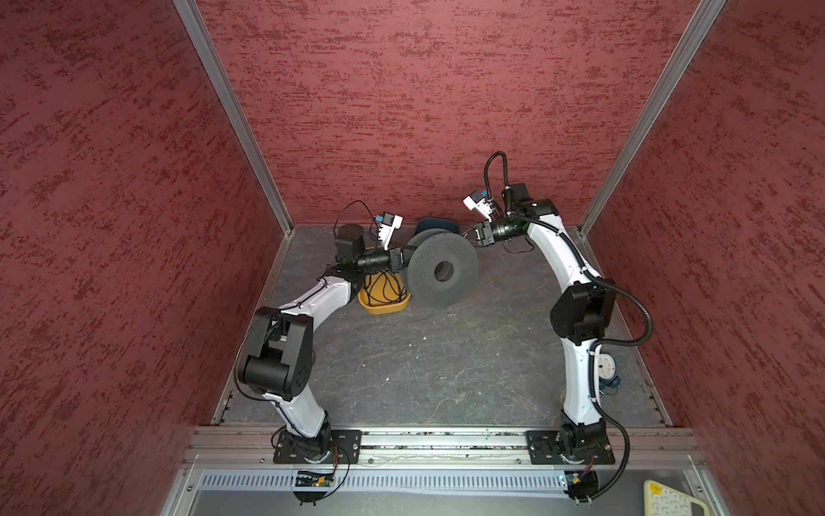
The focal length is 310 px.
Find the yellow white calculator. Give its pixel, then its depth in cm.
(659, 499), 67.9 cm
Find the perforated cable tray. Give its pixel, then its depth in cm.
(394, 480), 72.1 cm
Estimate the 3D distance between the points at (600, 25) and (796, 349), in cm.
78.1
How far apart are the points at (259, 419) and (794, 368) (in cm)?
114.1
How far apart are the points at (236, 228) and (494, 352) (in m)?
0.86
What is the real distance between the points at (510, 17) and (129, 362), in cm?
109.4
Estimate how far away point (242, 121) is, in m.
0.93
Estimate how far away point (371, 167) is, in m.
1.06
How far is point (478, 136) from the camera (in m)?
0.96
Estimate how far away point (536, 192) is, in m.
1.15
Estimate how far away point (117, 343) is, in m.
0.58
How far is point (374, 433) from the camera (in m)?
0.80
